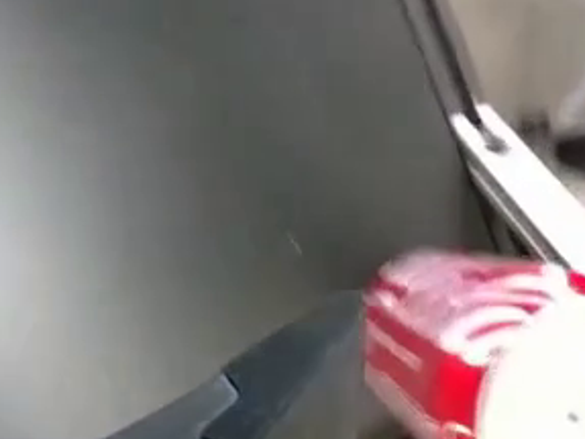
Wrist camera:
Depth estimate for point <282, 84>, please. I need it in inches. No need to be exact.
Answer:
About 10 inches from the camera.
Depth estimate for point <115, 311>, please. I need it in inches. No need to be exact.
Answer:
About 10 inches from the camera.
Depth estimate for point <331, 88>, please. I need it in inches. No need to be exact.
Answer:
About 10 inches from the camera.
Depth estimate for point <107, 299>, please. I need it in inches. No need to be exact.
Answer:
About 10 inches from the camera.
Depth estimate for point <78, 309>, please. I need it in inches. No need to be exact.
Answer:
About 10 inches from the camera.
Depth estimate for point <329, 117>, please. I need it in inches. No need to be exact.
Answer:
About 10 inches from the camera.
